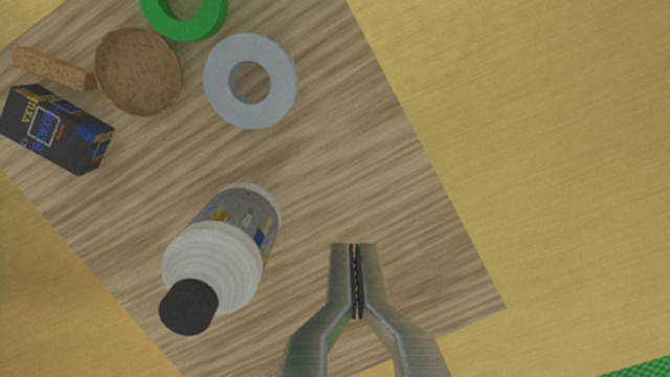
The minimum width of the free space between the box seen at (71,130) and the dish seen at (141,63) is 2.2cm.
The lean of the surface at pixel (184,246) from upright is 35 degrees.
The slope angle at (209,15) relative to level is 0 degrees.
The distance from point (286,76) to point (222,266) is 14.4cm.
